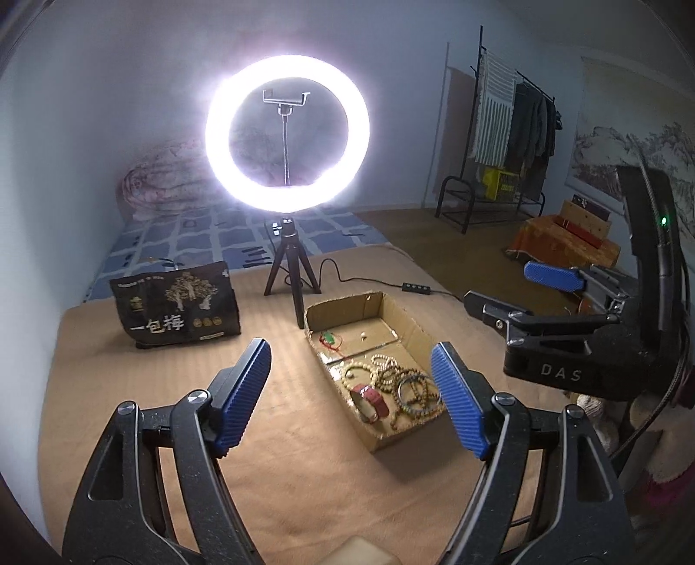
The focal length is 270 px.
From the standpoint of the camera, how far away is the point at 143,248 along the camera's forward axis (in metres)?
0.722

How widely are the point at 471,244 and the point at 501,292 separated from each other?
22.60 inches

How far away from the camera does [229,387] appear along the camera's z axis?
85 mm

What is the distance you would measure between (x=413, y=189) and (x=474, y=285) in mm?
1163

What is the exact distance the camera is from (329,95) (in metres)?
0.350

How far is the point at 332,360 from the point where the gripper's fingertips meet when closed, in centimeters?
32.2

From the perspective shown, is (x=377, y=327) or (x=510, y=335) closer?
(x=510, y=335)

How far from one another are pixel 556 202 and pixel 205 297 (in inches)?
134.54

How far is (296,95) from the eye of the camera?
33.4 centimetres

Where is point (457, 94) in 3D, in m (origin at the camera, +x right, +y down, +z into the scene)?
(0.940, -1.548, 1.792)

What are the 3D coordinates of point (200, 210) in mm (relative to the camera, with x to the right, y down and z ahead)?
(-641, -277, 1014)

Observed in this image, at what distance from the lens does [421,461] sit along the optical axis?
0.292 metres

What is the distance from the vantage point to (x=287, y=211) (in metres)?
0.438

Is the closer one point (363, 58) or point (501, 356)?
point (501, 356)

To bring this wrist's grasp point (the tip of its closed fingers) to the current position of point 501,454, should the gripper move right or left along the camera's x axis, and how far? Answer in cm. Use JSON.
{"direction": "right", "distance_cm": 4.1}

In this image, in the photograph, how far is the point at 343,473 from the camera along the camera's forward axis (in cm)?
27.6

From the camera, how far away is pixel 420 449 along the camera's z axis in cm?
31.0

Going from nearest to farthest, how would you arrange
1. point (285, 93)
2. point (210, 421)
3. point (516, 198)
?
point (210, 421) → point (285, 93) → point (516, 198)

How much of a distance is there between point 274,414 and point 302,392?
0.060 meters

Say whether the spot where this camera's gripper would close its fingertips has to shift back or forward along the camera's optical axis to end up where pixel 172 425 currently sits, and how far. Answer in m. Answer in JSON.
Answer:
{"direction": "back", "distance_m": 0.071}

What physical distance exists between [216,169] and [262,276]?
32.7 centimetres

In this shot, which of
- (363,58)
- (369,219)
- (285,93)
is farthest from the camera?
(369,219)

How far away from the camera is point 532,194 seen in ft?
6.799

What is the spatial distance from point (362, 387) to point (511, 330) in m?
0.260

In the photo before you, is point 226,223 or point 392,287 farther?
point 226,223

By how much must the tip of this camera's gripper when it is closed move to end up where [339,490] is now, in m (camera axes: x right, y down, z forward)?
(-0.012, 0.235, 0.124)

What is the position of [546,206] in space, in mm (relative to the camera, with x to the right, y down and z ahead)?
(2338, -801, 2465)
